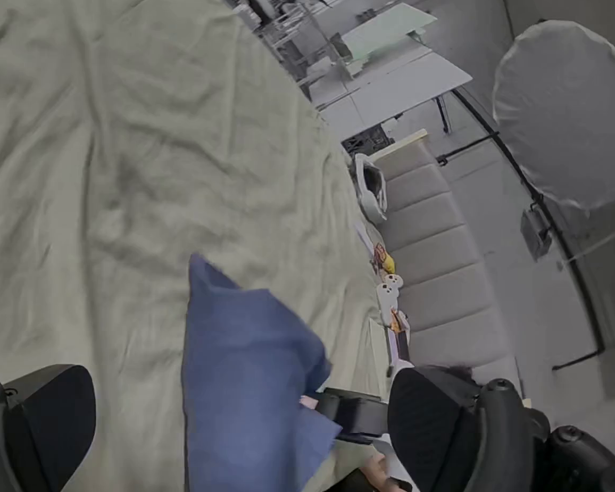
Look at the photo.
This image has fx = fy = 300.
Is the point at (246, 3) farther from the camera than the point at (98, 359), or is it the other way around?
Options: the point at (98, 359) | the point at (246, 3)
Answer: the point at (246, 3)
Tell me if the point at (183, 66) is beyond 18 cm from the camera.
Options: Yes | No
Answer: Yes
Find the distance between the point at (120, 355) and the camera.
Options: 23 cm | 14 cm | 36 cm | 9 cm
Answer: 14 cm
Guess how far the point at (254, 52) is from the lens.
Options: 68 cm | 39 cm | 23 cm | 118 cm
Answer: 68 cm
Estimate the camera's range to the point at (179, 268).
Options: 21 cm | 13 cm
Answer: 21 cm
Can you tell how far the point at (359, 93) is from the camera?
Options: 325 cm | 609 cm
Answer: 325 cm
